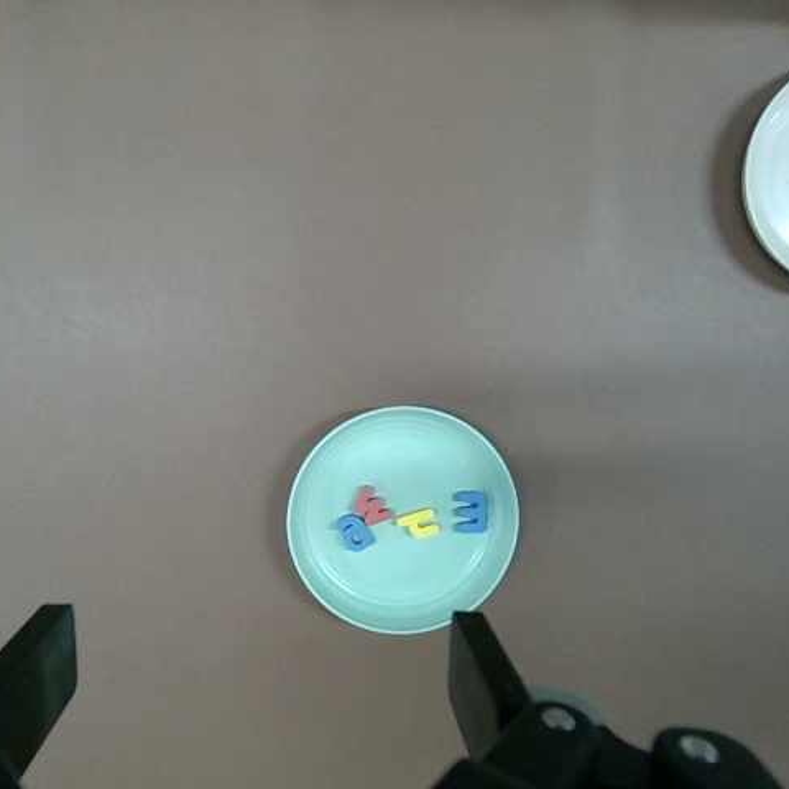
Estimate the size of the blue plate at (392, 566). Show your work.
Physical size ≈ 19.9 cm
Edge pixels: (288, 520), (518, 520)
Size in pixels = 518 − 288 = 230 px
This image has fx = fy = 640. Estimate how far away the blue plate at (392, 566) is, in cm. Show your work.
Distance = focal length × physical size / size in pixels = 640 × 19.9 / 230 = 55.4 cm
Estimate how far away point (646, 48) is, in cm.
54.7
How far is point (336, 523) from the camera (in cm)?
56.7
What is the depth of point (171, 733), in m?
0.58
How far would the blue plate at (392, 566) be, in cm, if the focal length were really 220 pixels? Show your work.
Distance = focal length × physical size / size in pixels = 220 × 19.9 / 230 = 19.0 cm
